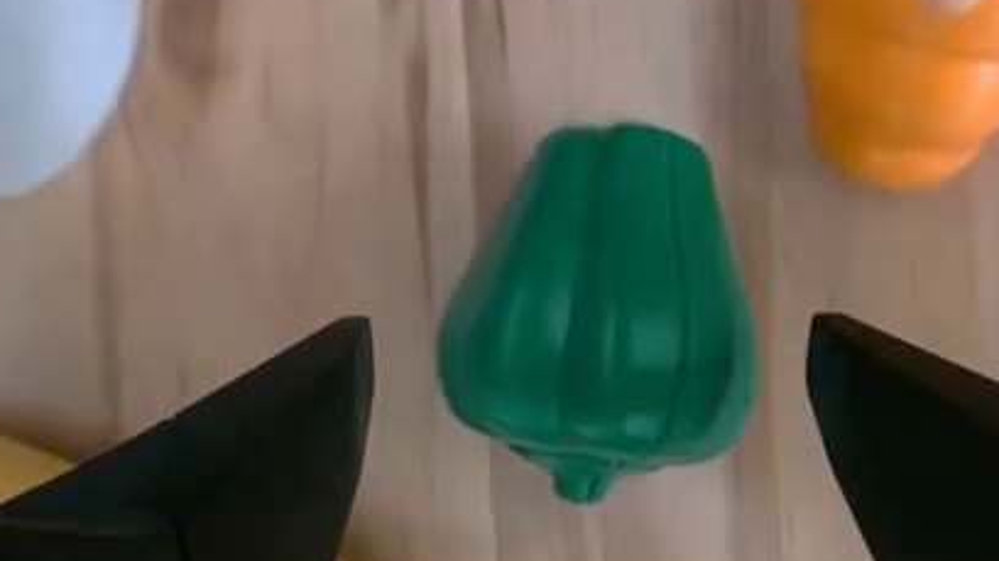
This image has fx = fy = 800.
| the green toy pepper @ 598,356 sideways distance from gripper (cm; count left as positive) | 0.1 |
